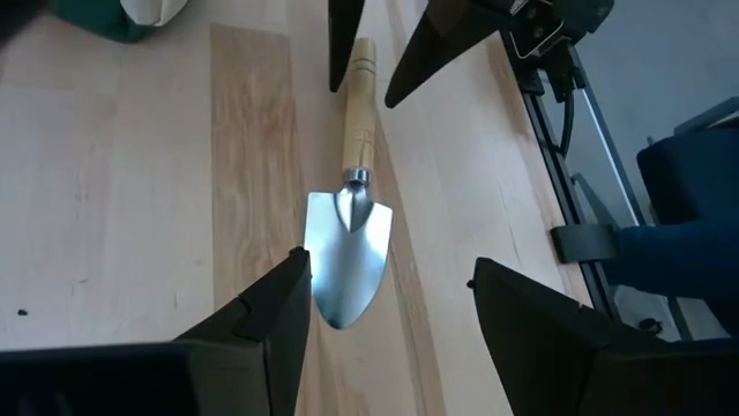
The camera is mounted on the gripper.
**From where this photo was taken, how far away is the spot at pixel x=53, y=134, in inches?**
6.5 inches.

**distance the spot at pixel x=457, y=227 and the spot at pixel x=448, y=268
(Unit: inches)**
1.1 inches.

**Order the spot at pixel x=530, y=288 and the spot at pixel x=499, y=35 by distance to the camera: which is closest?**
The spot at pixel x=530, y=288.

